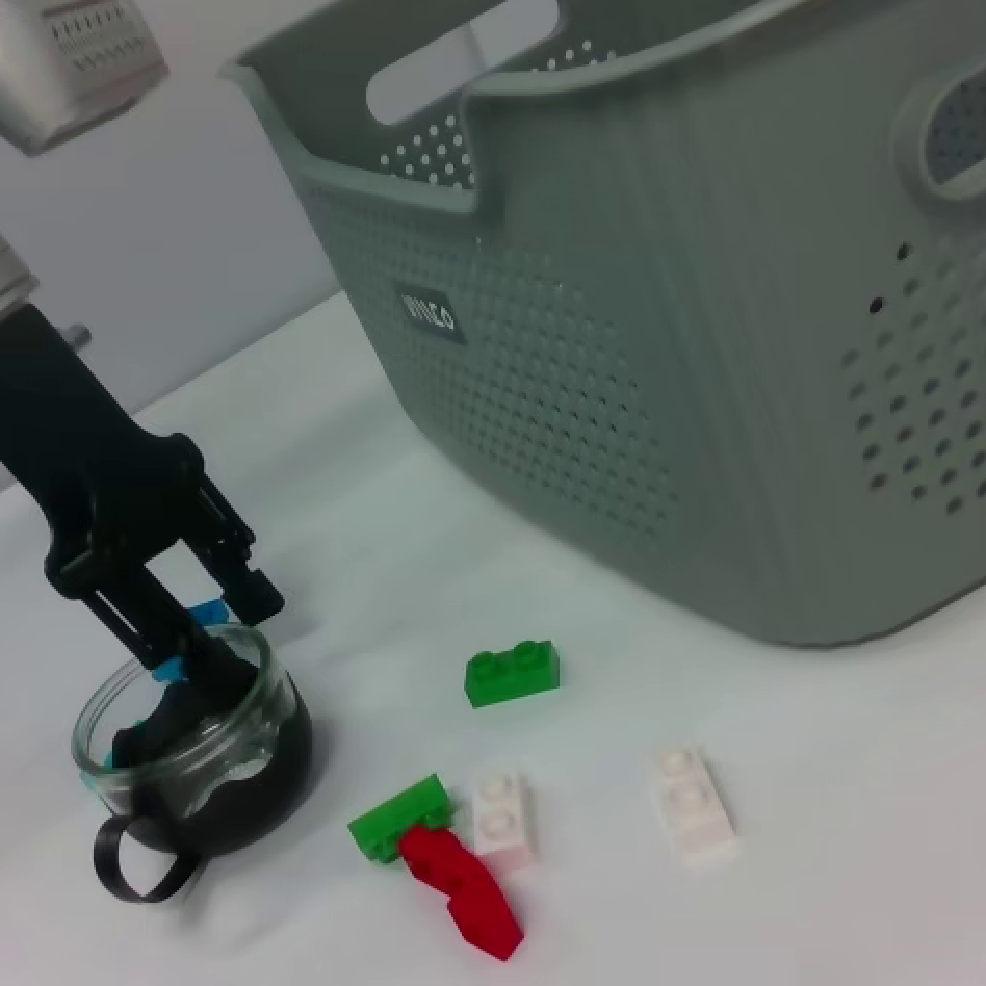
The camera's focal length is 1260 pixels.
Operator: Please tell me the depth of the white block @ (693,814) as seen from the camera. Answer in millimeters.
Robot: 347
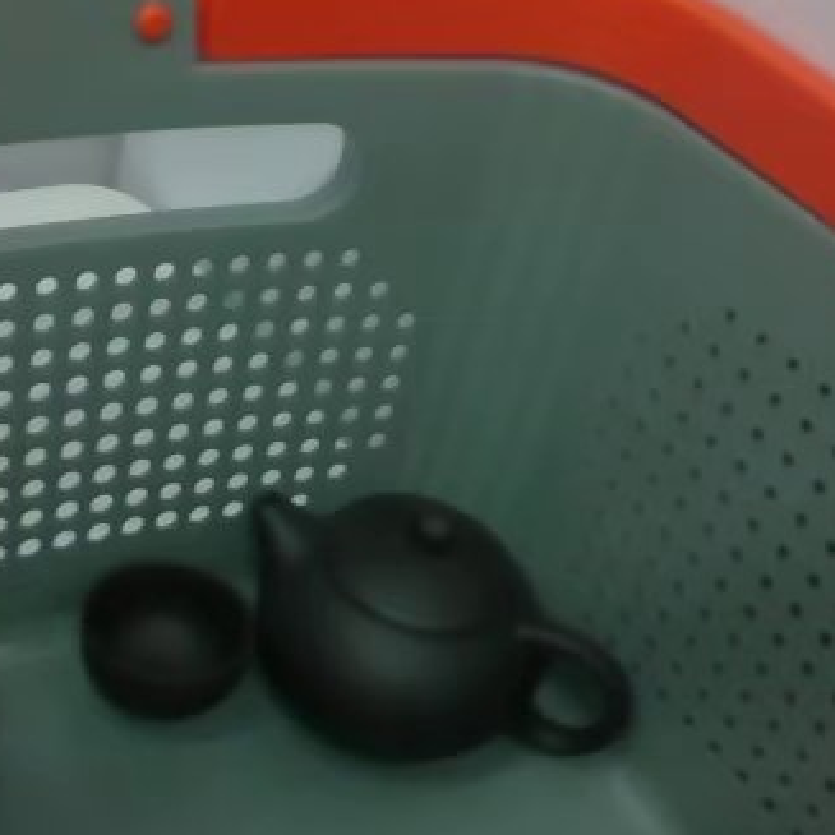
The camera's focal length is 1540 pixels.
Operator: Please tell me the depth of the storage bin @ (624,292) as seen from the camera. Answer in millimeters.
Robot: 388
